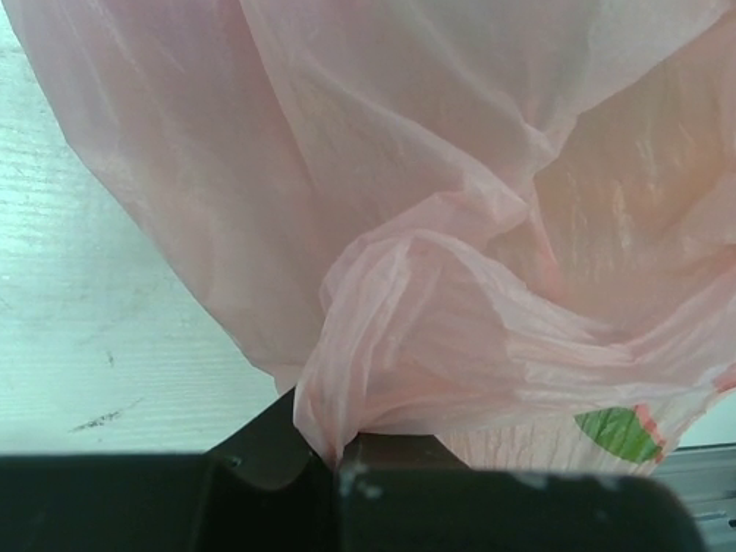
What's the depth to the spot at 456,181? Spell it out. Answer: Seventeen centimetres
what's the real distance the spot at 40,404 to the spot at 164,157
Spell it out. Answer: Eleven centimetres
From this vantage point, how far off is the spot at 446,18? Spell it out. Answer: Eighteen centimetres
